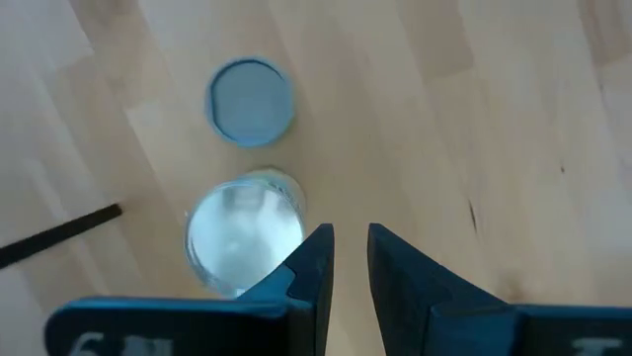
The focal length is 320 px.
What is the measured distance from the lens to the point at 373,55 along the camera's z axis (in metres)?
0.261

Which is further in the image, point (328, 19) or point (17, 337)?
point (17, 337)

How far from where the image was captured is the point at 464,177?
278mm

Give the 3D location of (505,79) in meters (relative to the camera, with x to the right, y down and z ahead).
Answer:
(0.157, -0.086, 0.268)

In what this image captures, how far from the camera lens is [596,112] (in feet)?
0.900

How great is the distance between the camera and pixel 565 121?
27.4 cm

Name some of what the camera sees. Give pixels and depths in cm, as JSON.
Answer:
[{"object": "tall can", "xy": [242, 237], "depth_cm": 17.9}]

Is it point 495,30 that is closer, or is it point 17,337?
point 495,30

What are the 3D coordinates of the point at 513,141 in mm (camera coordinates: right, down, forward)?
(168, -34, 275)

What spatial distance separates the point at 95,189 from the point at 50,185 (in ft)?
0.120

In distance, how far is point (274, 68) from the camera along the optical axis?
228mm

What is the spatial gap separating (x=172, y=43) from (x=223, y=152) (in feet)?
0.313

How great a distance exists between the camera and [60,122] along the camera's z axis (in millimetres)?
259

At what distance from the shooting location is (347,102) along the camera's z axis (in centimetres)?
26.6

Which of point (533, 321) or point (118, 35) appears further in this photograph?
point (118, 35)

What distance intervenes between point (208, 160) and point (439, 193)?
200 millimetres

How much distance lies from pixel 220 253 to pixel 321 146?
0.128 metres

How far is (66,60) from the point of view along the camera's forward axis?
25.2 cm
